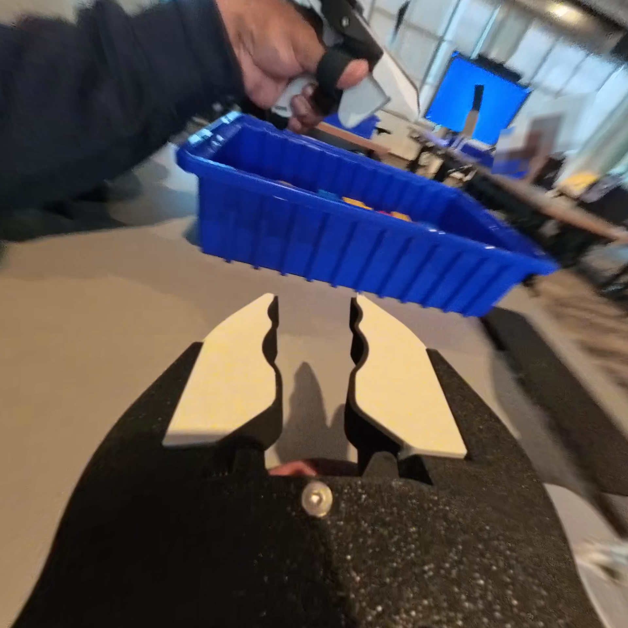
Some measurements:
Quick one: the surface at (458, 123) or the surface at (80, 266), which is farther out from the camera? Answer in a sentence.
Of the surface at (80, 266) and the surface at (458, 123), the more distant from the viewpoint is the surface at (458, 123).

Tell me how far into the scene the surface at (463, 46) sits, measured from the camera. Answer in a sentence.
Measured from the camera, the surface at (463, 46) is 4.72 m away.

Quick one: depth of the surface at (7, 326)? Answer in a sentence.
Relative to the camera, the surface at (7, 326) sits at a depth of 0.18 m.

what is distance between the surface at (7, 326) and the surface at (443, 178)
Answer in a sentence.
The Euclidean distance from the surface at (7, 326) to the surface at (443, 178) measures 4.28 m.

